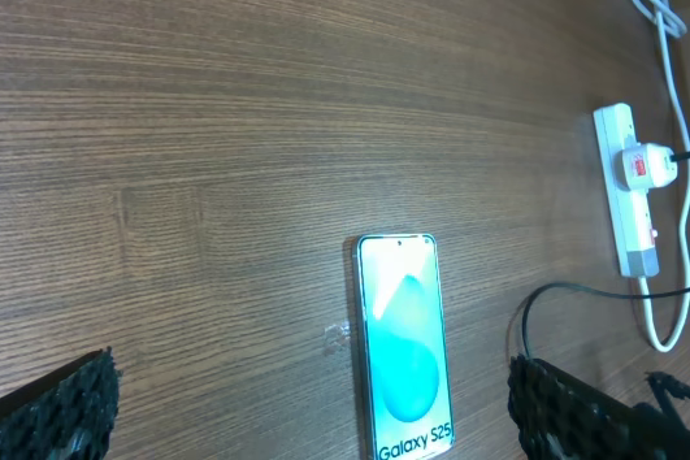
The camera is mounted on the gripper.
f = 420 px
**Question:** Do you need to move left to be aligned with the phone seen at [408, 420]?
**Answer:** No.

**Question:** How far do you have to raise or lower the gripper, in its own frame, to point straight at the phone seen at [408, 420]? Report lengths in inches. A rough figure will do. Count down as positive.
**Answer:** 6

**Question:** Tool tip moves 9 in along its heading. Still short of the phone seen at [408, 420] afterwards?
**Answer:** No.

